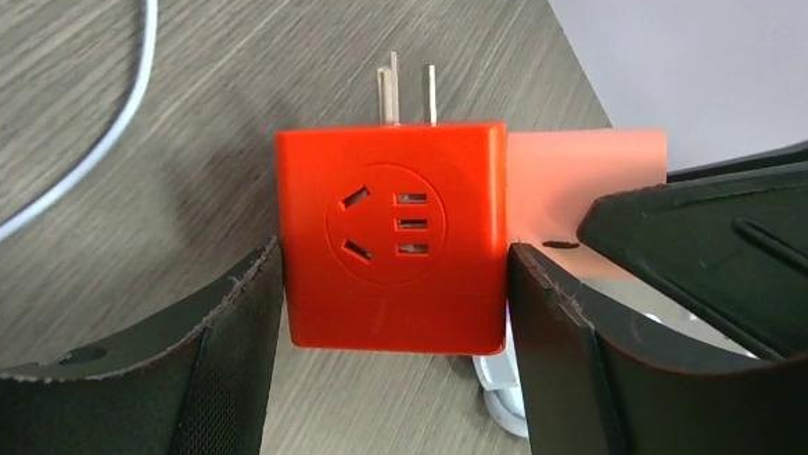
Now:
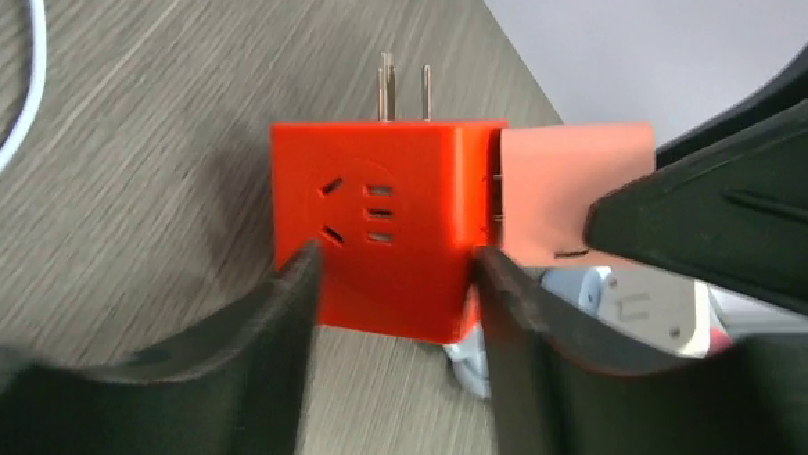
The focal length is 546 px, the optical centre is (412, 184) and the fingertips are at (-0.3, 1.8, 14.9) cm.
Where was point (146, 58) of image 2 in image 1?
[236, 66]
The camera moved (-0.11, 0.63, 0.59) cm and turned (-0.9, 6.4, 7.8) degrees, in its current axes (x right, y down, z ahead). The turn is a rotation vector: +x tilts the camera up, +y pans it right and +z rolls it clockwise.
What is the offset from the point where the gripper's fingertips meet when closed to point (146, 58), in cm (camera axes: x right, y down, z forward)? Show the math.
Same point in image 1: (236, 66)
Lens distortion: small
Without the rotation = (236, 66) rotated by (0.9, -6.4, -7.8) degrees = (149, 82)
Disparity in y = 82 - 58 = 24 px
Pixels from centre = 82 - 184 = -102 px
Depth = (focal length × move down - pixels from centre × move ahead) / disparity = (546 × 0.63 - (-102) × 0.59) / 24 = (343.98 - (-60.18)) / 24 = 404.16 / 24 = 16.8 cm
Right of the camera = (x - centre x) × depth / focal length = (146 - 412) × 16.8 / 546 = -8.2 cm
Down from the camera = (y - centre y) × depth / focal length = (58 - 184) × 16.8 / 546 = -3.9 cm
From the fingertips = (right, down, depth) - fingertips = (-8.2, -3.9, 16.8) - (-0.3, 1.8, 14.9) = (-7.9, -5.7, 1.9) cm
Between the fingers? no
